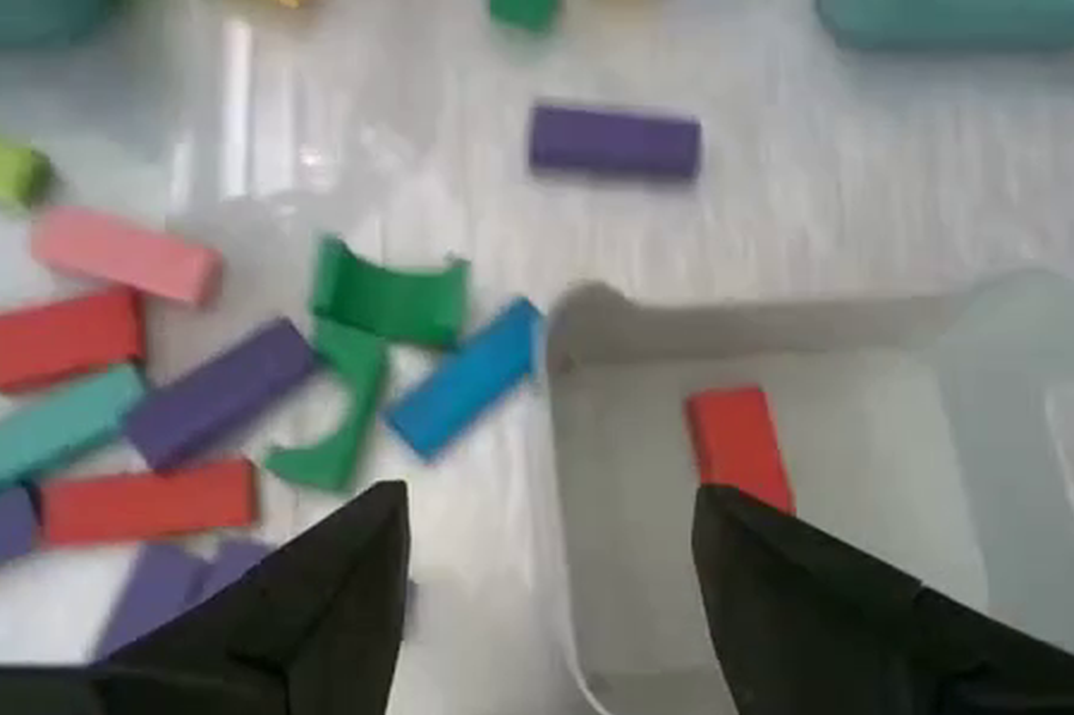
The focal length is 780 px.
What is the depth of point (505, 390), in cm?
31.1
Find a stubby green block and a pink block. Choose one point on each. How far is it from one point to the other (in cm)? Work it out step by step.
Stubby green block: pixel (56, 429), depth ≈ 29.4 cm
Pink block: pixel (87, 242), depth ≈ 31.5 cm
Gap across the image ≈ 7.5 cm
Depth gap = 31.5 - 29.4 = 2.1 cm
Total distance = √(gap across the image² + depth gap²) = √(7.5² + 2.1²) = 7.8 cm
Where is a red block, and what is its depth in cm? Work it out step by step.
Location: (142, 505)
Edges: (44, 518), (253, 491)
Size in the image = √((253 - 44)² + (518 - 491)²) = 211 px
Physical size ≈ 7.8 cm
Distance from the camera = focal length · physical size / size in the image = 780 · 7.8 / 211 = 28.8 cm
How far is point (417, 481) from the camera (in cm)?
31.3
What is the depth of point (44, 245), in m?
0.314
